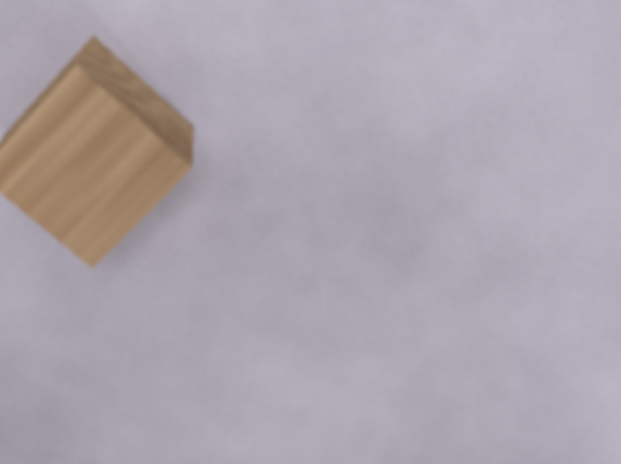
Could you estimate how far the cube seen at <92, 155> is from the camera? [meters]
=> That's 0.19 metres.
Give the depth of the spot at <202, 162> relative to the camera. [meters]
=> The spot at <202, 162> sits about 0.22 metres away.
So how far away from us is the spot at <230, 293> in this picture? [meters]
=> About 0.24 metres.
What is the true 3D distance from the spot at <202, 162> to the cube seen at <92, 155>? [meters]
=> I get 0.04 metres.
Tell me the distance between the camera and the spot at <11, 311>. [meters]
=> 0.23 metres or so.
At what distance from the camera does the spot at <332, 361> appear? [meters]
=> I'd say 0.24 metres.
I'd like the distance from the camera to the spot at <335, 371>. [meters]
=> 0.25 metres from the camera.
